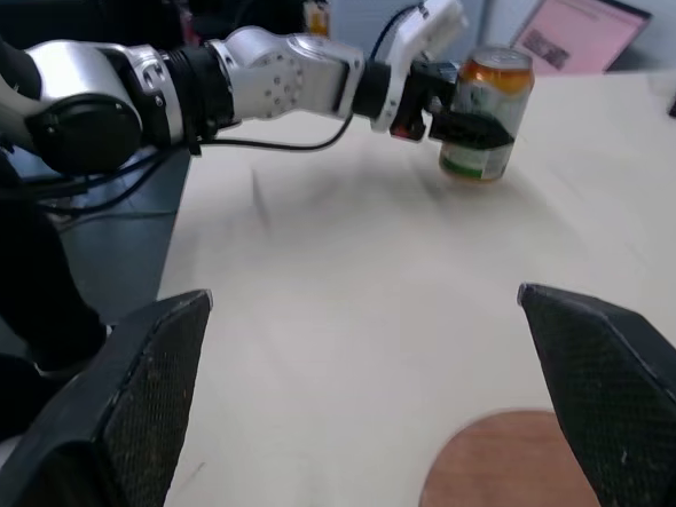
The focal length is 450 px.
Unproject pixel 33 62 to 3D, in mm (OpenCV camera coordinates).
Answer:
(-195, -123, 283)

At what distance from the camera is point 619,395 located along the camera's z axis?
2.75 inches

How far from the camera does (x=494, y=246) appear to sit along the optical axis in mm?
386

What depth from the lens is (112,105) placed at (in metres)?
0.288

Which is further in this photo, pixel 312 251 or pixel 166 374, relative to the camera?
pixel 312 251

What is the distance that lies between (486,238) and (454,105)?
12.0 cm

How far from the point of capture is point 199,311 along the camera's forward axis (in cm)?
9.2

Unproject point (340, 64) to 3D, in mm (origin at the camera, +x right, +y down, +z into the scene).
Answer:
(2, -153, 370)

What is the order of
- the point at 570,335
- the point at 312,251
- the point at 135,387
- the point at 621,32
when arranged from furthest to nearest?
1. the point at 621,32
2. the point at 312,251
3. the point at 570,335
4. the point at 135,387

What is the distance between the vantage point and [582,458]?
0.080 m

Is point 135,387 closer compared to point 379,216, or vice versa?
point 135,387

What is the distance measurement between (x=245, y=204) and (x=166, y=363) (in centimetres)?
36.7

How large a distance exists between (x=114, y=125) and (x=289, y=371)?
7.73 inches

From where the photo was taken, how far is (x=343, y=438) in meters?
0.251

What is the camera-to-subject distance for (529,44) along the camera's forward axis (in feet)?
3.349

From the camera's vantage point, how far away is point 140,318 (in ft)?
0.251

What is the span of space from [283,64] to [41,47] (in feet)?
0.544

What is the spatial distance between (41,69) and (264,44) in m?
0.153

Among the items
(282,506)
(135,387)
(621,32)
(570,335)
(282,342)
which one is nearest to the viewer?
(135,387)

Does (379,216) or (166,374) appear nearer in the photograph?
(166,374)

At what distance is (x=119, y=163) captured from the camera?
31.0cm

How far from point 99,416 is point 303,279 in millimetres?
296

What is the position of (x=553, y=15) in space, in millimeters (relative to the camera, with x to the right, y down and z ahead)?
(449, -496, 964)
